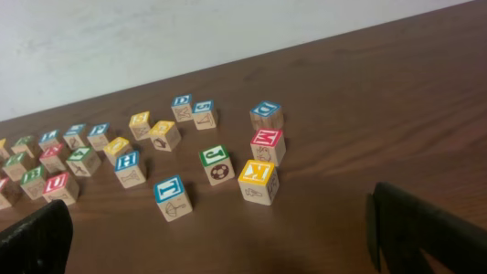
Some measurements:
**Question:** Which side should I shove the small pale wooden cube near 165,137 from, left or right, so it slides out of the frame across the closer side edge?
(A) right (B) left
**Answer:** A

**Question:** If a pointer moved straight across the picture from right to left, would it pass the small pale wooden cube near 165,137 before the block near 257,179?
(A) no (B) yes
**Answer:** A

